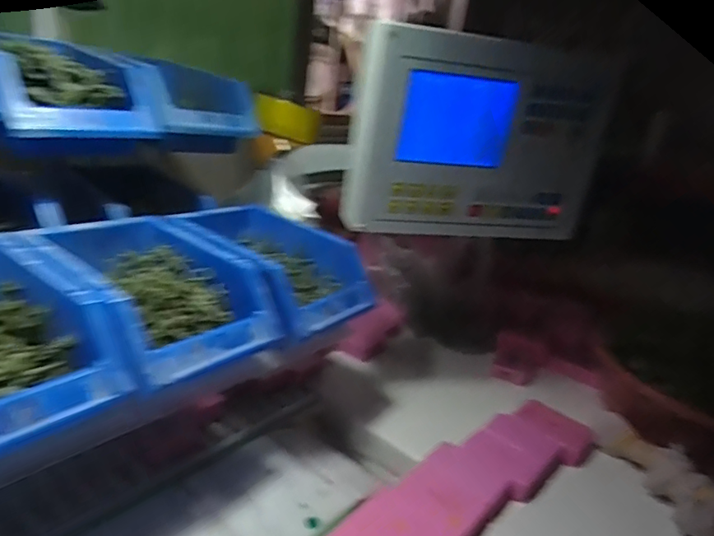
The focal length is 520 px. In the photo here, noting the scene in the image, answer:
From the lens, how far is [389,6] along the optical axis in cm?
161.4

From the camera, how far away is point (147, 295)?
38.9cm

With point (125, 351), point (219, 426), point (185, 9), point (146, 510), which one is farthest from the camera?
point (185, 9)

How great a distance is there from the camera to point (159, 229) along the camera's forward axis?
46.4 cm

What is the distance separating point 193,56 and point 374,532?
1062mm

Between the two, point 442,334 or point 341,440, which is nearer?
point 341,440

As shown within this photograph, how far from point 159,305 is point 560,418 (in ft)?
1.44

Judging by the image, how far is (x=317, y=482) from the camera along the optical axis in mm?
454

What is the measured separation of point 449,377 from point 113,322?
419mm

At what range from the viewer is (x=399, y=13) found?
5.375 ft

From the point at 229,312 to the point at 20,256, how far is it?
0.500 feet

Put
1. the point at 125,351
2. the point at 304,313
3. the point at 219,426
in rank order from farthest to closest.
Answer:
the point at 219,426, the point at 304,313, the point at 125,351

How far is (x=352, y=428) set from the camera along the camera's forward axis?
546 mm

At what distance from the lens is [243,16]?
3.700 ft

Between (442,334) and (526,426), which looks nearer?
(526,426)

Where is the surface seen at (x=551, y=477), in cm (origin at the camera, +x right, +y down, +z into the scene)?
(19.3, 20.7, 51.2)

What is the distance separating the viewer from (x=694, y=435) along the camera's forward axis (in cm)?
55.3

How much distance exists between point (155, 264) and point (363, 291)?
0.19m

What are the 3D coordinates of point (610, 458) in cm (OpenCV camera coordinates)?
(26.9, 20.1, 54.7)

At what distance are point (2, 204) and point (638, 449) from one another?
2.290ft

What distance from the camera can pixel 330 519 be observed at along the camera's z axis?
42.0 cm

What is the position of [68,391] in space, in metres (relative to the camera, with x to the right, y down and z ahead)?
(-0.168, 0.072, 0.303)

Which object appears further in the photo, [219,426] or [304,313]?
[219,426]
